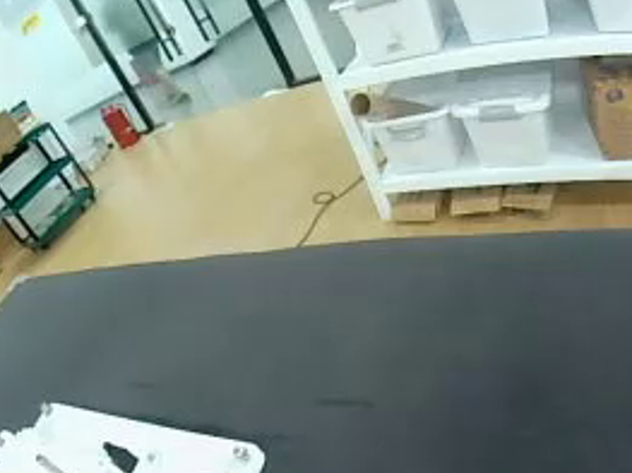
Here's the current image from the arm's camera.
range to pixel x=219, y=250	2.02 metres
pixel x=397, y=15 depth estimate	1.32 metres
Euclidean distance pixel x=164, y=320 to pixel x=630, y=133	1.35 metres
pixel x=227, y=54 camera distance	3.47 metres
